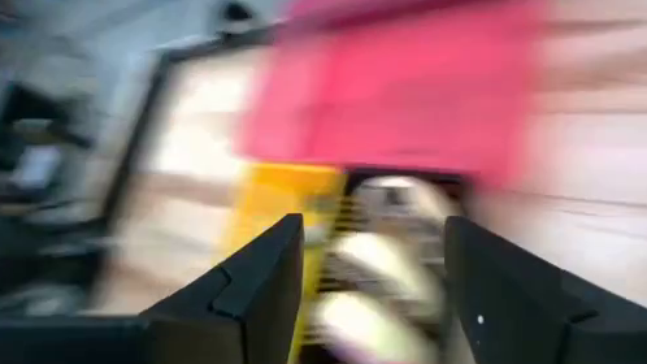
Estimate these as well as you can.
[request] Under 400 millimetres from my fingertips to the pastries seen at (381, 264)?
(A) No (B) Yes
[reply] B
